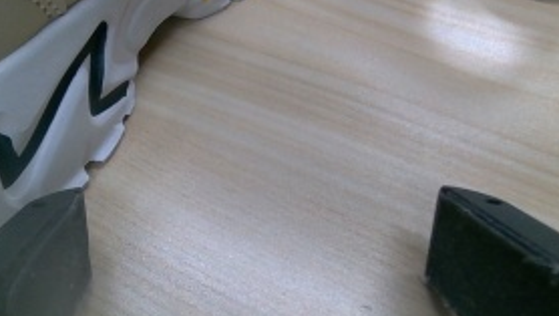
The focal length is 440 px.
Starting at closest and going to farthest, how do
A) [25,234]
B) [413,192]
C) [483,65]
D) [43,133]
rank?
[25,234] < [43,133] < [413,192] < [483,65]

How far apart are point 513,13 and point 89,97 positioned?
13.9 centimetres

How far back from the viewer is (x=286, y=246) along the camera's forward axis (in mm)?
108

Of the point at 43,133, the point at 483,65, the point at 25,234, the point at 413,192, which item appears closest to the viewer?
the point at 25,234

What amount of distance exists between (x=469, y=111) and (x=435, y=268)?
60 mm

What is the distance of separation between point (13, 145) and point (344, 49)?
101mm

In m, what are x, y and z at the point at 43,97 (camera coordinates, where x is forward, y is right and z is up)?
(0.088, -0.050, 0.013)

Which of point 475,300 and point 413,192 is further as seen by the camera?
point 413,192

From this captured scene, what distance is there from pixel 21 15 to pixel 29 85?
0.045ft

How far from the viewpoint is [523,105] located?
13.8cm

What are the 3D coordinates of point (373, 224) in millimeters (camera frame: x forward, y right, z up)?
(113, 23, -17)

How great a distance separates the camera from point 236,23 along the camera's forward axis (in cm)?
14.5

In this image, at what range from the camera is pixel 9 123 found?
82mm

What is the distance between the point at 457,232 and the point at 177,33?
0.333 feet

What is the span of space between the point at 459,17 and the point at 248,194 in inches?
3.80

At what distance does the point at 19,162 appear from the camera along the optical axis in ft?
0.286

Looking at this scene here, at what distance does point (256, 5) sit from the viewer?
0.494 feet

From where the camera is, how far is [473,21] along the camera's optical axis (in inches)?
6.10

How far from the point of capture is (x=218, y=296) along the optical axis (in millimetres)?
100

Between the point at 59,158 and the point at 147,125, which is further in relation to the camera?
the point at 147,125

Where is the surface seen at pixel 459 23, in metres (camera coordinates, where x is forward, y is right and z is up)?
(0.154, 0.058, 0.044)

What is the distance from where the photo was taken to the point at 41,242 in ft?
0.213

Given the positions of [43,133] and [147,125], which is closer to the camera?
[43,133]
